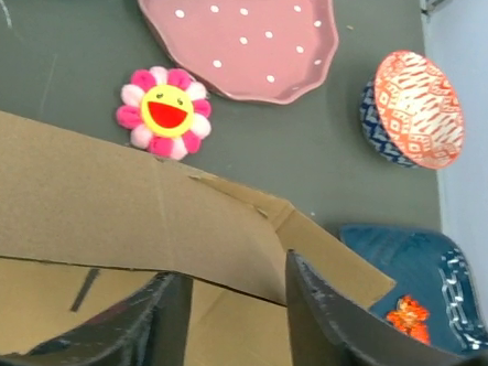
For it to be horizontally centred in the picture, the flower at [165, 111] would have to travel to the right.
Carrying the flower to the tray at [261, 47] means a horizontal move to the right in the frame.
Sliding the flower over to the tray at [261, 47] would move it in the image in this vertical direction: up.
